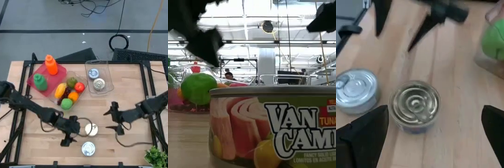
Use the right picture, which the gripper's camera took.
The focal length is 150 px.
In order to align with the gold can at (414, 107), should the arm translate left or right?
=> Left.
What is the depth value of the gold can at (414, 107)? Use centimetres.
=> ~23.6cm.
